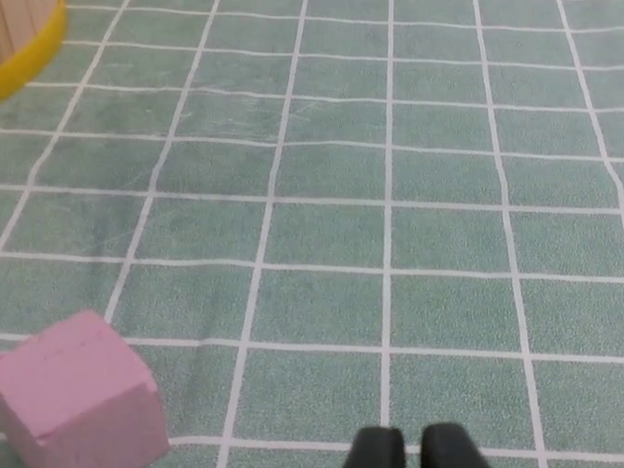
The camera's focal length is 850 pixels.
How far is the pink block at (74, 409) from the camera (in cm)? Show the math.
Actual size ≈ 4.4 cm
Endpoints: (10, 443), (150, 371)
Size in pixels = sqrt((150 - 10)^2 + (443 - 371)^2) = 157 px
Distance = focal length * actual size / size in pixels = 850 * 4.4 / 157 = 23.8 cm
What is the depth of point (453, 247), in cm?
32.8
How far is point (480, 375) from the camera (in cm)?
28.0
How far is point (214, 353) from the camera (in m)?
0.283
